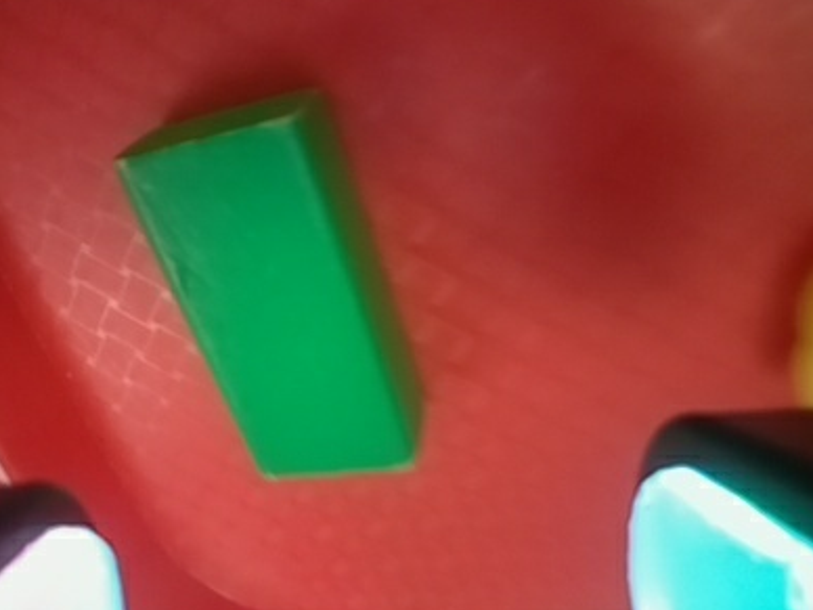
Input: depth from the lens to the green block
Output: 4 inches
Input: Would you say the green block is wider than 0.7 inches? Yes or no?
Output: yes
